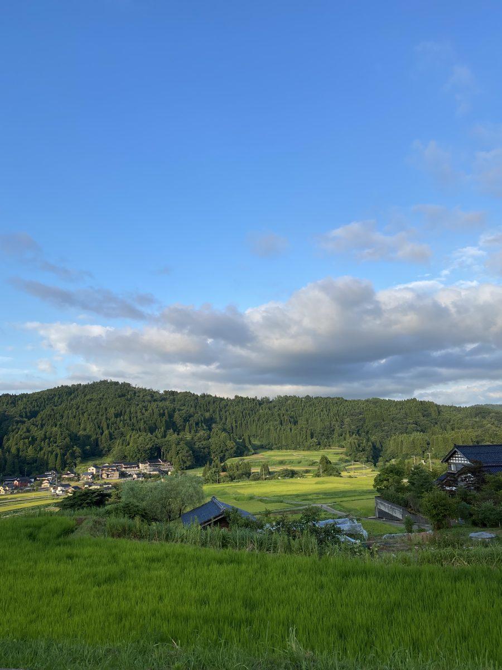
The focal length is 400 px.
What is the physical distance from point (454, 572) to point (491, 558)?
199cm

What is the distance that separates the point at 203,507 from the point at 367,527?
42.1 feet

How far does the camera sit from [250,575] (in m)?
6.45

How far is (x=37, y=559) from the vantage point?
8305mm

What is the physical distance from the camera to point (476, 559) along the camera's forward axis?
7223mm

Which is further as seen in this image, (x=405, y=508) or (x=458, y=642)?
(x=405, y=508)

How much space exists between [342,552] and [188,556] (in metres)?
3.23

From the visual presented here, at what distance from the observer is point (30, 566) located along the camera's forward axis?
25.3 feet

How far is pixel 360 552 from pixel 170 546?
447 cm

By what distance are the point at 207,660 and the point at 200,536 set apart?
7.71 meters

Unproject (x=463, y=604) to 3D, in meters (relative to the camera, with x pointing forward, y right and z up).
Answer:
(4.67, 2.48, -3.14)

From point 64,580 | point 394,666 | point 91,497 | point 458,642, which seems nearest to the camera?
point 394,666

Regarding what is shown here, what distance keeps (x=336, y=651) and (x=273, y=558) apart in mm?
4271

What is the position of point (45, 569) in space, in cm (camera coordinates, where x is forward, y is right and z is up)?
(740, -380, -433)

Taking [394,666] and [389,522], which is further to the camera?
[389,522]

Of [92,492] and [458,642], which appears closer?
[458,642]

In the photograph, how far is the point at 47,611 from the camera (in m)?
5.14

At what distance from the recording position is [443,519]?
25.1 meters

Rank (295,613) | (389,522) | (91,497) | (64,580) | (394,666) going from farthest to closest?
(389,522), (91,497), (64,580), (295,613), (394,666)

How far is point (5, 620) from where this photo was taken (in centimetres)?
483

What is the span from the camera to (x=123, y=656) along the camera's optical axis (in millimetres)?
3586

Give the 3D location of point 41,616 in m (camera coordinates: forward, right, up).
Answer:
(5.04, -2.64, -3.53)

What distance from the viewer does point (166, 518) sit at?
33.6 metres
